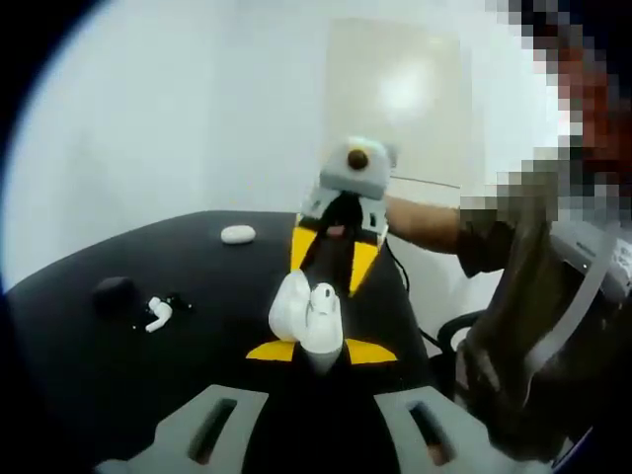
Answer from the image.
How far do you reckon the loose white earbud at (158,313) is from the open white charging case at (306,318)? Roughly is fine. Answer: 0.13m
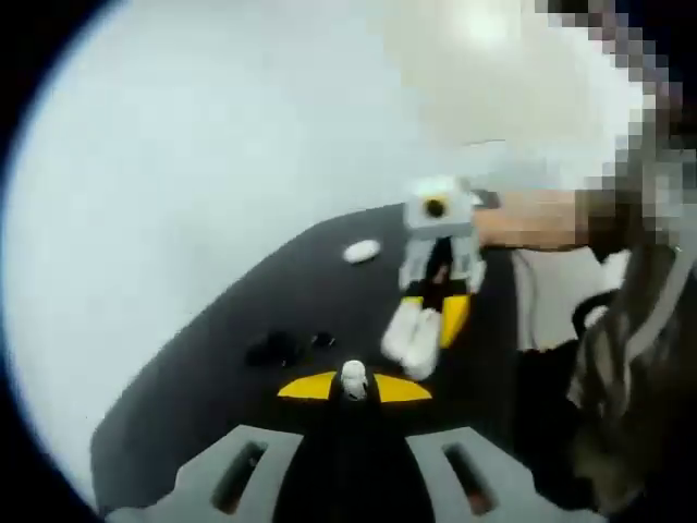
How far do you reckon the black table at (218,382) is from the white charging case at (412,332)? Roughly is fine. Answer: 0.27m
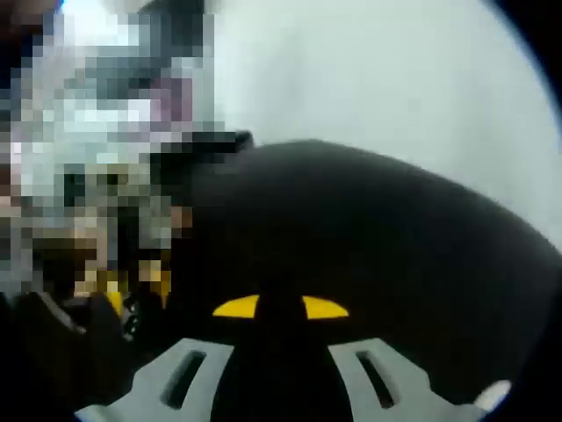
How far do you reckon the point at (306,86) is from the black table at (386,229)? Roughly is fine. Answer: 0.65m
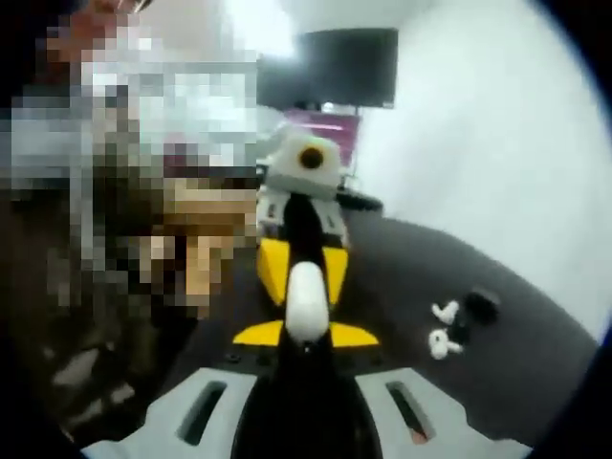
How far do you reckon the charging case at (306,304) is from the point at (458,350)? Roughly is fine. Answer: 0.13m
